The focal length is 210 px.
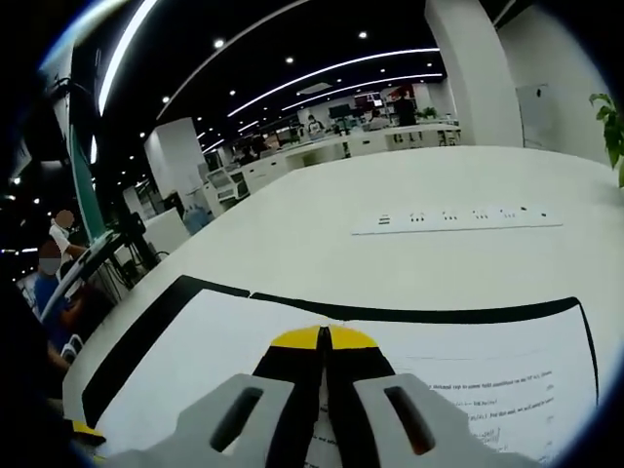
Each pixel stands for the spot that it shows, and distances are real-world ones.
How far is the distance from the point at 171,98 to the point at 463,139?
4.732 meters

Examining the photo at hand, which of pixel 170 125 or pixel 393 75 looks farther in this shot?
pixel 393 75

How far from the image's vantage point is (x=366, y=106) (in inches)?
156.20

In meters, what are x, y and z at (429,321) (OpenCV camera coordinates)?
(0.071, 0.054, 0.113)

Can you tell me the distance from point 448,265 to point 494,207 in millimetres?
144

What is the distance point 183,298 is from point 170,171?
178.94 inches

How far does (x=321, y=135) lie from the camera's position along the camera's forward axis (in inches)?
207.08

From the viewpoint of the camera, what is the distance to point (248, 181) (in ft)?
8.469

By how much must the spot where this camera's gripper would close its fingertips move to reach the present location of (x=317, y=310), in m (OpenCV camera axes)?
(-0.006, -0.006, 0.028)

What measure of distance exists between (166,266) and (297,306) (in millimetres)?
360

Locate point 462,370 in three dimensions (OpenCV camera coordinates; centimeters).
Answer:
(7.1, 6.6, 6.9)

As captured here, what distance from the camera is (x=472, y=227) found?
18.0cm

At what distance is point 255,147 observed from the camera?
15.161 ft

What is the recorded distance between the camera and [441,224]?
20.5 cm

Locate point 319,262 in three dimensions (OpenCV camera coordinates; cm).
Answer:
(-0.1, 2.5, 21.3)

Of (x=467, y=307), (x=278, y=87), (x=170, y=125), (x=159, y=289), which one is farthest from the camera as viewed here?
(x=278, y=87)

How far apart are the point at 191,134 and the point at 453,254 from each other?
5303 millimetres

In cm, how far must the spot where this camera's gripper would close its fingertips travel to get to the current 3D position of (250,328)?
6.4

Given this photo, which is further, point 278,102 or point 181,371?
point 278,102

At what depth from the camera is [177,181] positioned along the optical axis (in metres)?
3.494

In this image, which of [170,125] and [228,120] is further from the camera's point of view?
[228,120]

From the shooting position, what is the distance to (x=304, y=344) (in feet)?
0.282

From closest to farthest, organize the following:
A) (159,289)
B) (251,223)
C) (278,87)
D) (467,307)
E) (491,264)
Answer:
(467,307) < (491,264) < (159,289) < (251,223) < (278,87)

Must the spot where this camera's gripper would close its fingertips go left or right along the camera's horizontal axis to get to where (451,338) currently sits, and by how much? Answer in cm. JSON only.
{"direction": "right", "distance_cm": 6.9}

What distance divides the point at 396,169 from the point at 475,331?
451mm

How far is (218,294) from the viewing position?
0.204 meters

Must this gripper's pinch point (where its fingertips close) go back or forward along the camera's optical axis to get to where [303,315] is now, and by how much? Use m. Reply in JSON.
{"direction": "forward", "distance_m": 0.020}
